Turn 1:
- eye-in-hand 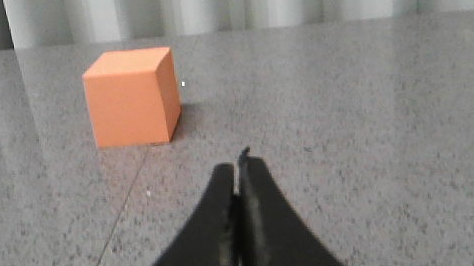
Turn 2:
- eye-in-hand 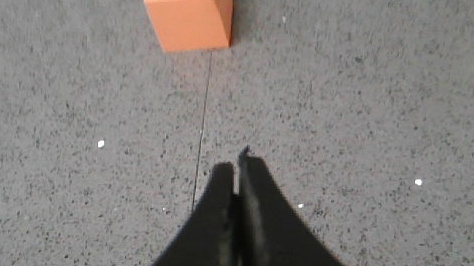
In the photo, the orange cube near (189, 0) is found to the left of the gripper.
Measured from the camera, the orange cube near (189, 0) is 39.2 centimeters away.
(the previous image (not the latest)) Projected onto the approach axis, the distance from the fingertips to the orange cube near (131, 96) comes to 25.4 centimeters.
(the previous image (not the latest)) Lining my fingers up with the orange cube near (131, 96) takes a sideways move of 8.3 centimeters left.
